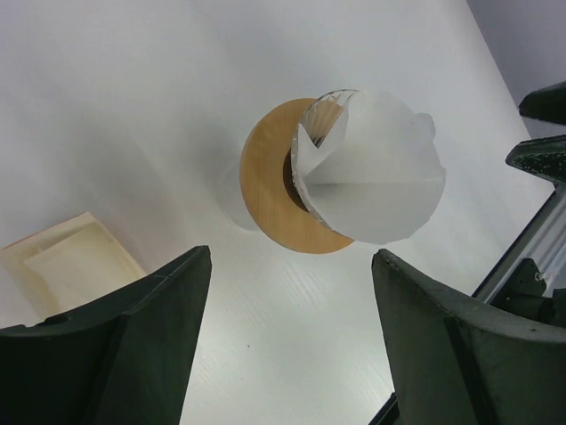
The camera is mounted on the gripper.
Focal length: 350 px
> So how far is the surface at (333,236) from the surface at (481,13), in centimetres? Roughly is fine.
58 cm.
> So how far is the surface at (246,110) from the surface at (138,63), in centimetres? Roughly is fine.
12 cm.
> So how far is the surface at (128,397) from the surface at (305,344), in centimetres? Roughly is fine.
36 cm.
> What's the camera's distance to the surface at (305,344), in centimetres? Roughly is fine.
41 cm.
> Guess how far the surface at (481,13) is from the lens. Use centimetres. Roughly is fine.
59 cm.
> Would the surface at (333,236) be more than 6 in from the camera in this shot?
Yes.
